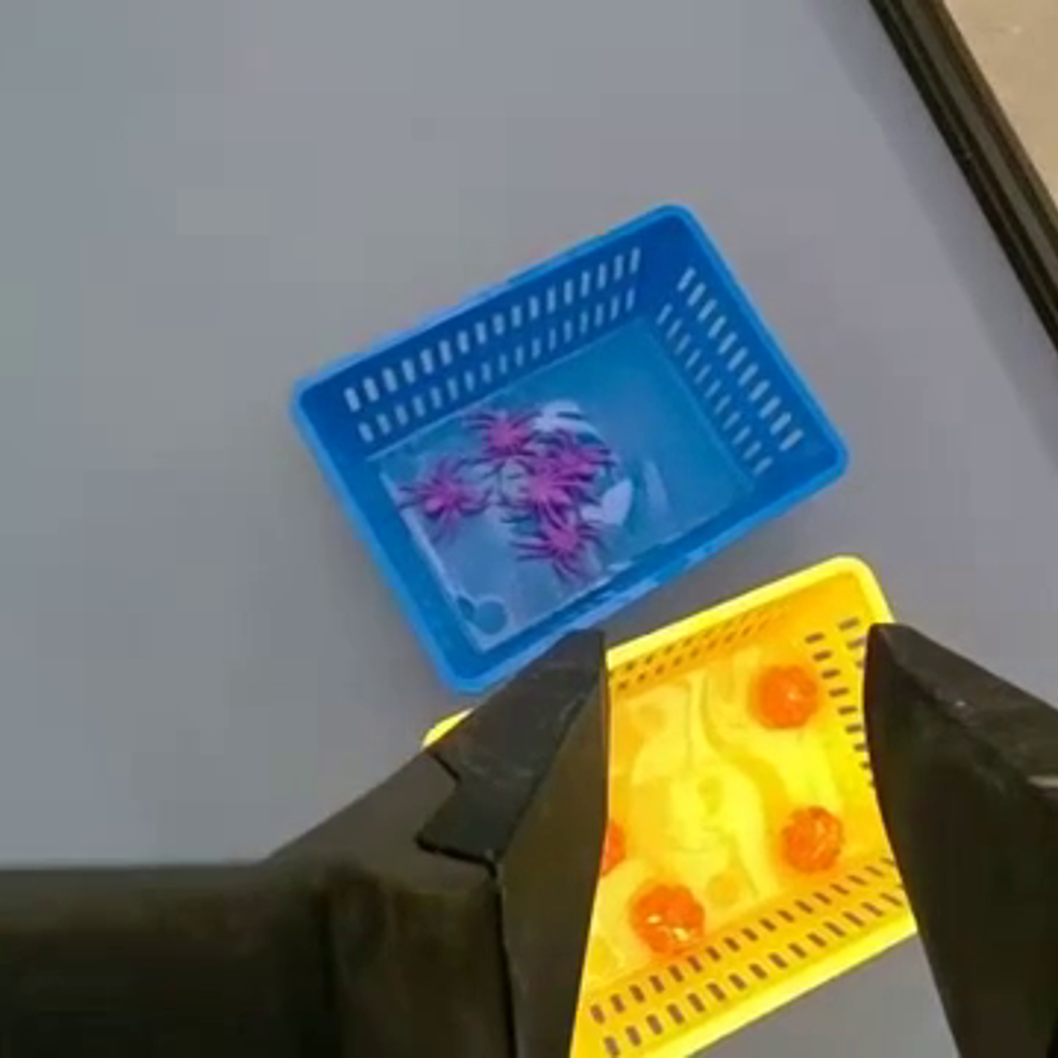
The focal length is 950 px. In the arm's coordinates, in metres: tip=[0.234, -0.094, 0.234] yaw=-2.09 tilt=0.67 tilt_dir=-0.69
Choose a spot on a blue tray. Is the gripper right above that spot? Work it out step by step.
Blue tray: pixel (559, 442)
Where the gripper would land: (574, 772)
Gap right in the image ≈ -0.009 m
Gap up in the image ≈ 0.120 m
Image right, in the arm's axes = (cos(yaw), sin(yaw)) = (cos(-2.09), sin(-2.09)) = (-0.496, -0.868)
Image up, in the arm's axes = (-sin(yaw), cos(yaw)) = (0.868, -0.496)
Move = gap right × image right + gap up × image up = -0.009 × (-0.496, -0.868) + 0.120 × (0.868, -0.496) = (0.109, -0.052) m
Goal = tip + move = (0.234, -0.094) + (0.109, -0.052) = (0.343, -0.146) m
Distance to move = √(0.109² + (-0.052)²) = 0.121 m
Lined up (within 0.02 m)? 0.121 ≥ 0.02, so no
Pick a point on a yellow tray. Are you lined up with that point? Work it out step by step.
Yellow tray: pixel (733, 824)
Where the gripper would land: (574, 772)
Gap right in the image ≈ 0.056 m
Gap up in the image ≈ -0.017 m
Image right, in the arm's axes = (cos(yaw), sin(yaw)) = (cos(-2.09), sin(-2.09)) = (-0.496, -0.868)
Image up, in the arm's axes = (-sin(yaw), cos(yaw)) = (0.868, -0.496)
Move = gap right × image right + gap up × image up = 0.056 × (-0.496, -0.868) + (-0.017) × (0.868, -0.496) = (-0.043, -0.040) m
Goal = tip + move = (0.234, -0.094) + (-0.043, -0.040) = (0.191, -0.134) m
Distance to move = √((-0.043)² + (-0.040)²) = 0.059 m
Lined up (within 0.02 m)? 0.059 ≥ 0.02, so no
